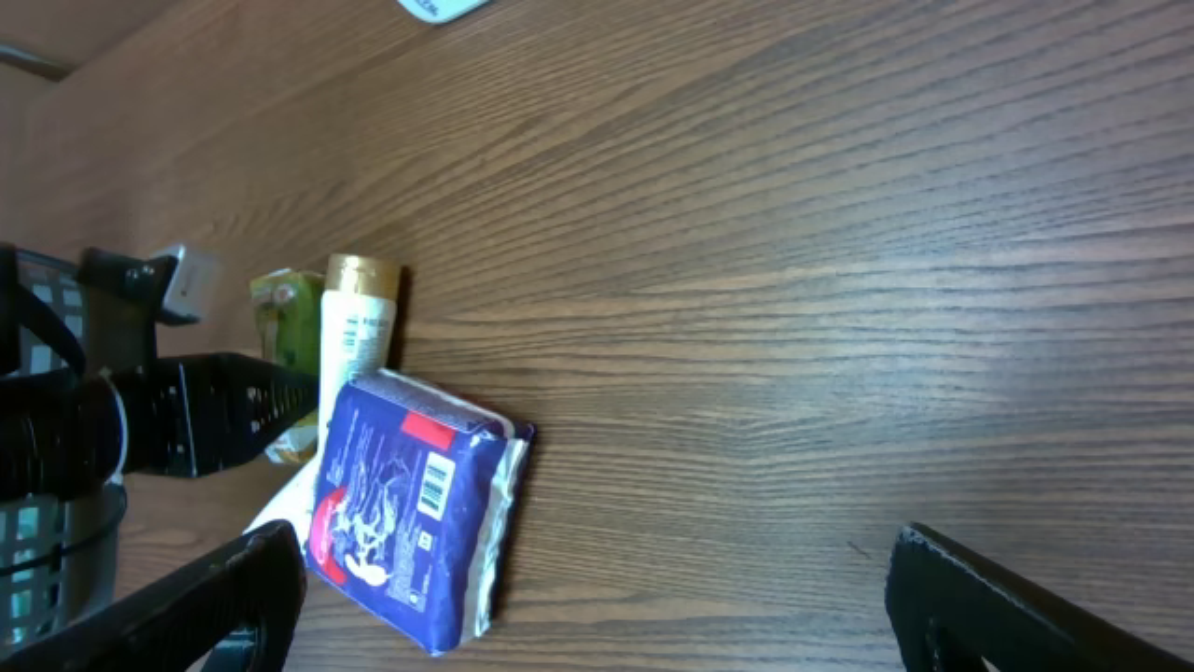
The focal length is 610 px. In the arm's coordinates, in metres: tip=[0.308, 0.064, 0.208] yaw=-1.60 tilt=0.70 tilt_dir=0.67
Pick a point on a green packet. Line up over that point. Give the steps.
Green packet: pixel (288, 290)
Where the gripper would land: (812, 442)
Error right in the image ~ -0.345 m
Error up in the image ~ 0.093 m
Image right, in the arm's axes = (cos(yaw), sin(yaw)) = (cos(-1.60), sin(-1.60)) = (-0.029, -1.000)
Image up, in the arm's axes = (-sin(yaw), cos(yaw)) = (1.000, -0.029)
Move = error right * image right + error up * image up = -0.345 * (-0.029, -1.000) + 0.093 * (1.000, -0.029) = (0.103, 0.342) m
New position = tip + move = (0.308, 0.064) + (0.103, 0.342) = (0.411, 0.406) m
Length of the move = sqrt(0.103**2 + 0.342**2) = 0.357 m
Lined up already (within 0.02 m)? 0.357 >= 0.02, so no
